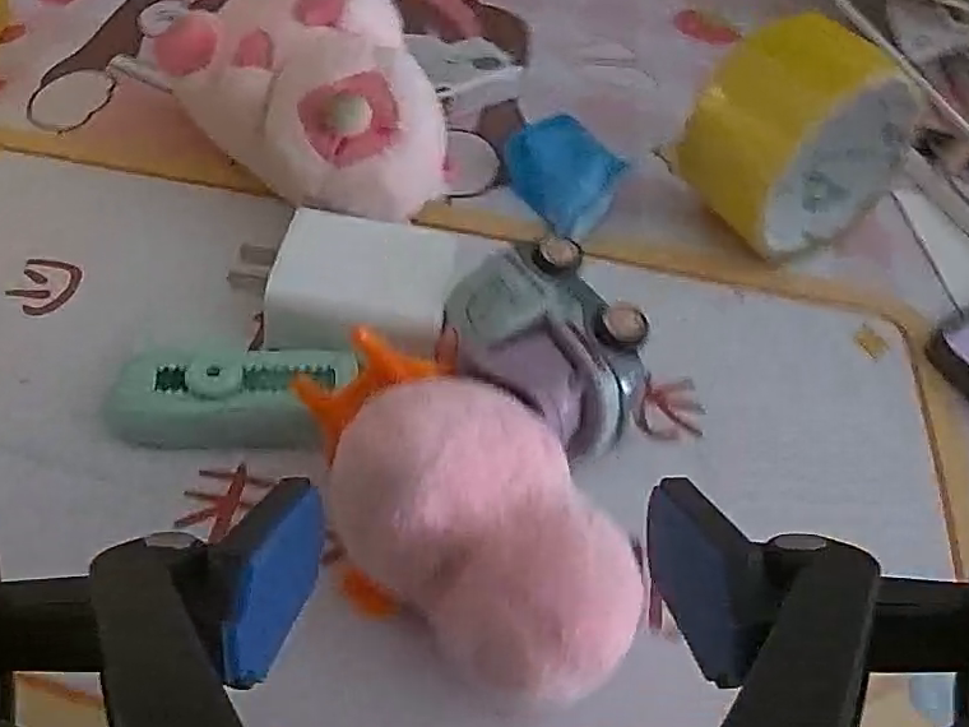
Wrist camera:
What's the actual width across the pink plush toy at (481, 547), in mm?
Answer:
49
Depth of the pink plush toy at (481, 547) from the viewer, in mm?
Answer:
185
